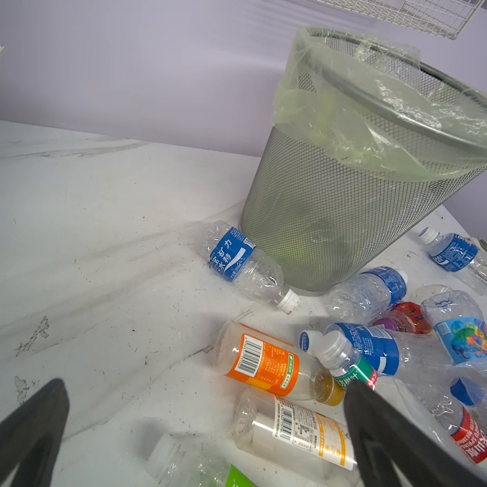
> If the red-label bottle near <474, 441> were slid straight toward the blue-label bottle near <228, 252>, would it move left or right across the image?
Left
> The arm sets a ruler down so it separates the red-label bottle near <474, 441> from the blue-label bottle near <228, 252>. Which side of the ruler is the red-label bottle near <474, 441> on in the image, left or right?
Right
